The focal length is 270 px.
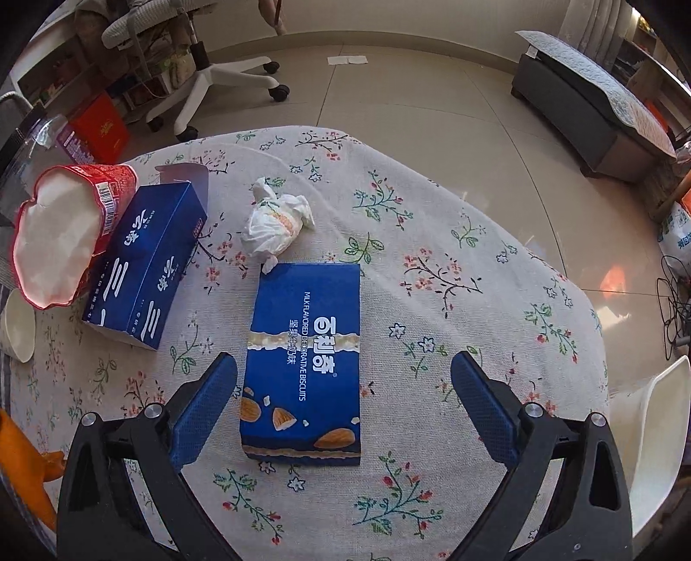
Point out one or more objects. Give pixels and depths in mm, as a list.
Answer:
- office chair (207, 82): 619 mm
- flat blue cardboard biscuit box (302, 367): 114 mm

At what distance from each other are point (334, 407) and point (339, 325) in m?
0.04

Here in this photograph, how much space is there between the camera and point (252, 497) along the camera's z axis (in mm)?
101

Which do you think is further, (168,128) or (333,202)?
(168,128)

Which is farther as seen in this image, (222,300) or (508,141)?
(508,141)

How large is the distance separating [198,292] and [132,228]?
0.06 metres

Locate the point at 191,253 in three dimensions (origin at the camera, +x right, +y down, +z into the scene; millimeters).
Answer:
(-107, -20, 163)

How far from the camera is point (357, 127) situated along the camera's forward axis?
61.6 cm

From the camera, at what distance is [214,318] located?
0.14 m

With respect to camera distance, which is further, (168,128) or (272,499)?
(168,128)

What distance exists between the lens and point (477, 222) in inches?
7.59

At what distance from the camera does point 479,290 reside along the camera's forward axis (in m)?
0.16

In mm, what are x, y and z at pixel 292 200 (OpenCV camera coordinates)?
(-31, -48, 148)

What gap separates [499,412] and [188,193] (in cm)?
19.2

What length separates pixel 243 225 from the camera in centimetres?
16.9

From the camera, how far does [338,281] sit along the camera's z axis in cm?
13.4

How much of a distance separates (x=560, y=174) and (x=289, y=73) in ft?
3.42

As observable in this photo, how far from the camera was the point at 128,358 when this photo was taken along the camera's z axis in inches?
5.20
